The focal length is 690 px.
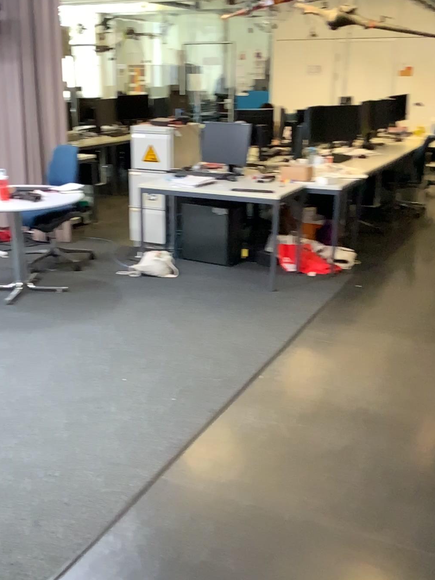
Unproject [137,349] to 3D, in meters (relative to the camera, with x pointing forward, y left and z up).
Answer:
(4.07, 0.48, -0.35)

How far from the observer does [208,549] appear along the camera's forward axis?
93.3 inches

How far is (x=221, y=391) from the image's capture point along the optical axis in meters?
3.55

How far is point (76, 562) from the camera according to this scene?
7.44ft

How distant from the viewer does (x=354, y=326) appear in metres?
4.47

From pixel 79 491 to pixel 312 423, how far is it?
116cm

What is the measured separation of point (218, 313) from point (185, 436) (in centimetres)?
165

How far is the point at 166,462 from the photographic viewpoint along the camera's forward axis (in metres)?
2.89

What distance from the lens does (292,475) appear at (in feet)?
9.29

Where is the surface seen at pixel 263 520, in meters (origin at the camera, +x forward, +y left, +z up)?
(2.53, -0.17, -0.85)

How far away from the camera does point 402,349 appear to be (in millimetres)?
4133

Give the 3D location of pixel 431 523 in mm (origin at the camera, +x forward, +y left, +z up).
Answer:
(2531, -785, -857)

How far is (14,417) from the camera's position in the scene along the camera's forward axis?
10.6 ft

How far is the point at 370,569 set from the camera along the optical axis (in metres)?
2.29
